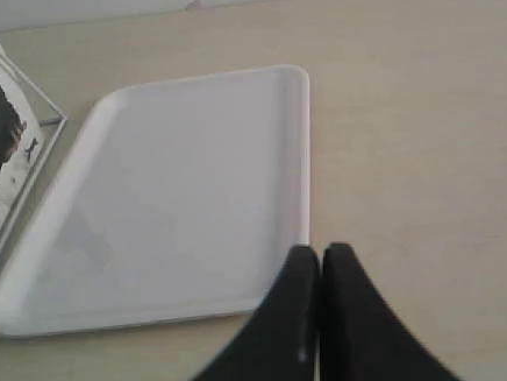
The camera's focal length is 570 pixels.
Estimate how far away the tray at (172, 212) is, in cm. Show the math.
Physical size ≈ 19.7 cm
Edge pixels: (35, 214), (309, 184)
Size in pixels = √((309 − 35)² + (214 − 184)²) = 276 px
Distance from the camera = focal length × physical size / size in pixels = 570 × 19.7 / 276 = 40.7 cm
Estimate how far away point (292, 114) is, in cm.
46.5
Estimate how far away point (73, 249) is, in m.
0.380
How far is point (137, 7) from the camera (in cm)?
69.7
